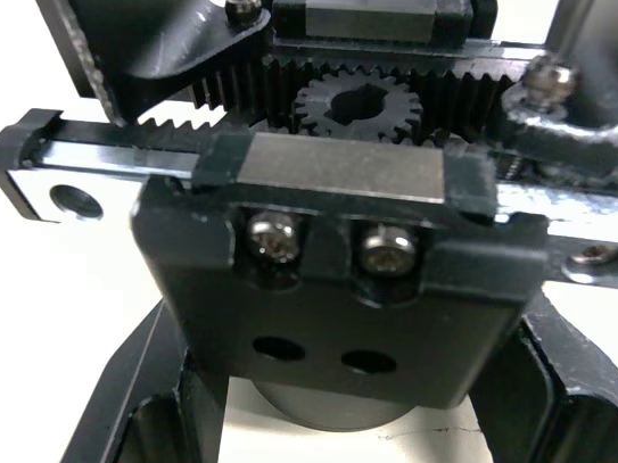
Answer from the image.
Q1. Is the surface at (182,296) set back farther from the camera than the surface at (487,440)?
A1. no

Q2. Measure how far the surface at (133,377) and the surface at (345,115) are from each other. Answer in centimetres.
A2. 4.5

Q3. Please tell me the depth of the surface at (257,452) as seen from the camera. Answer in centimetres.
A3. 8.7

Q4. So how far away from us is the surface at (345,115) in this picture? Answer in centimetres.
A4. 6.0

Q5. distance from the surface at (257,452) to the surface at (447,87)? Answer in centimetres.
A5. 7.4

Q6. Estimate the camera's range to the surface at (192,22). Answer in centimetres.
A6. 6.1

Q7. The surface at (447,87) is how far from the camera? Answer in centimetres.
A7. 6.1

